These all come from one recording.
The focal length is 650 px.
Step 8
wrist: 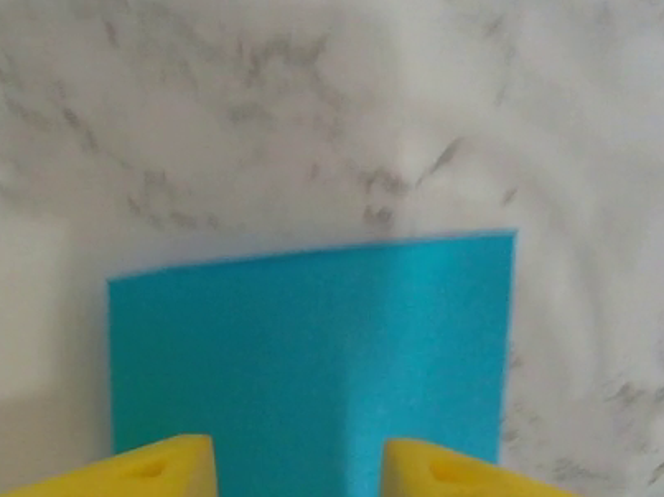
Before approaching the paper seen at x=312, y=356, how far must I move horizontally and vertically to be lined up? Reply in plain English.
Jog 0.2 centimetres right and 0.0 centimetres up.

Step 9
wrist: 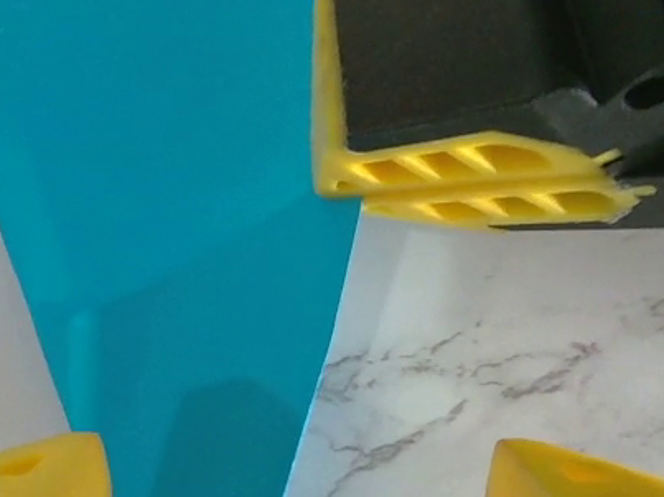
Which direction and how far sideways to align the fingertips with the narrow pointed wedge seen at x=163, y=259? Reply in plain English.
Should be 3.1 centimetres left.

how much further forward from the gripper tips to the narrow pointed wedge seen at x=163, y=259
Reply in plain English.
About 6.0 centimetres.

